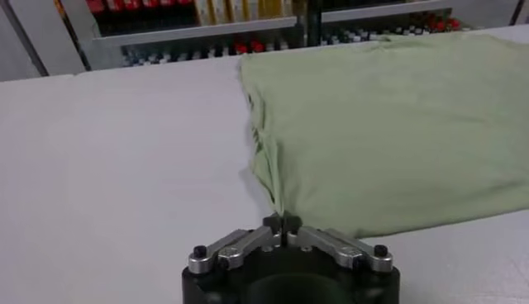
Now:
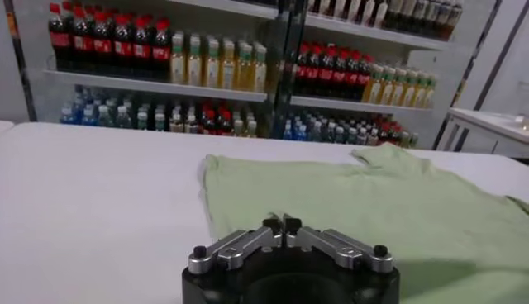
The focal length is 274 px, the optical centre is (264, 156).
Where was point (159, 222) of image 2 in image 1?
[189, 124]
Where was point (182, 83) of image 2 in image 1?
[210, 23]
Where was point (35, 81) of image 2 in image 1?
[88, 51]
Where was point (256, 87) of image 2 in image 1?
[284, 11]
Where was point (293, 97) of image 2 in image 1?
[324, 14]
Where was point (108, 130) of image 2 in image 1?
[144, 68]
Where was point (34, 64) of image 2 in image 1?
[82, 34]
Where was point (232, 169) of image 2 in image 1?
[252, 80]
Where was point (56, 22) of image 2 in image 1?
out of view
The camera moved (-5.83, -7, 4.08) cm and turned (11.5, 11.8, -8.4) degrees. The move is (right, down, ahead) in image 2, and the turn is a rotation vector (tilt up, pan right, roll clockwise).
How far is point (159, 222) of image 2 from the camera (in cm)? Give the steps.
Match in image 1: (189, 124)
Lens distortion: small
Corrected for the turn = (189, 124) rotated by (-11.5, -11.8, 8.4) degrees = (127, 163)
Shift in y = 163 − 222 = -59 px
Pixels from centre = 163 − 156 = 7 px
Depth = (focal length × move down − pixels from centre × move ahead) ÷ shift = (274 × (-7) − 7 × 4.08) ÷ (-59) = (-1918 − 28.56) ÷ (-59) = -1946.56 ÷ (-59) = 33.0 cm
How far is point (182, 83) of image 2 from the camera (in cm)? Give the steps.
Match in image 1: (210, 23)
Lens distortion: small
Corrected for the turn = (210, 23) rotated by (-11.5, -11.8, 8.4) degrees = (171, 70)
Shift in y = 70 − 83 = -13 px
Pixels from centre = 70 − 156 = -86 px
Depth = (focal length × move down − pixels from centre × move ahead) ÷ shift = (274 × (-7) − (-86) × 4.08) ÷ (-13) = (-1918 − (-350.88)) ÷ (-13) = -1567.12 ÷ (-13) = 120.5 cm
